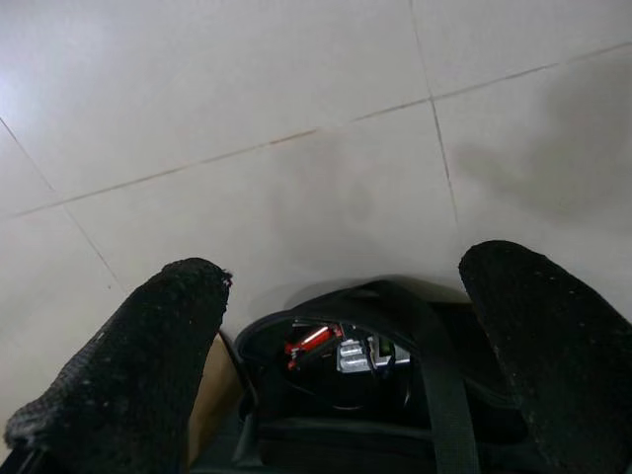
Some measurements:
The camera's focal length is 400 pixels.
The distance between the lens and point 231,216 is 54 cm.
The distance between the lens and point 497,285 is 8 cm.
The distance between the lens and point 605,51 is 32 cm.
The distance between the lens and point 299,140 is 44 cm.
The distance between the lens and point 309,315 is 47 cm.
